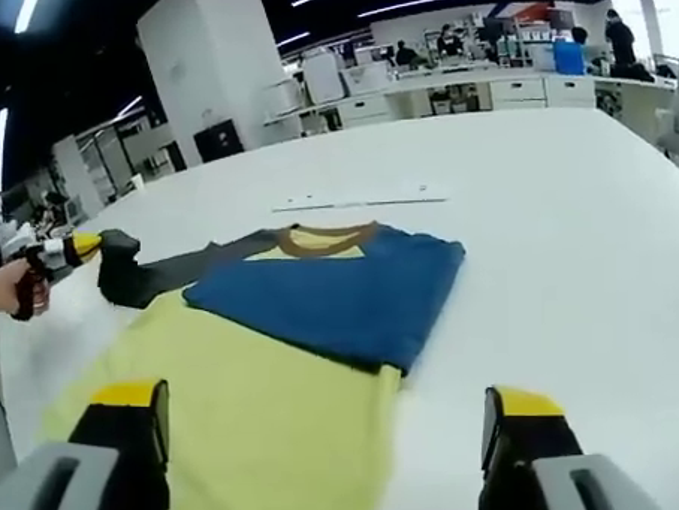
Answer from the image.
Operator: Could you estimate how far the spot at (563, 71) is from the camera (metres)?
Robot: approx. 1.529 metres
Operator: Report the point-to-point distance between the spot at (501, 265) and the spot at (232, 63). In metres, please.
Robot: approx. 2.886 metres
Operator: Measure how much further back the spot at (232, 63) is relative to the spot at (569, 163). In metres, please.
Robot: approx. 1.926 metres
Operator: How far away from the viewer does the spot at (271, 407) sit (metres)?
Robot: approx. 0.199 metres
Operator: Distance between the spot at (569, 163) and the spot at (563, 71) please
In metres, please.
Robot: approx. 2.028 metres
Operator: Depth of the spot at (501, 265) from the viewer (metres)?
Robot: approx. 0.262 metres
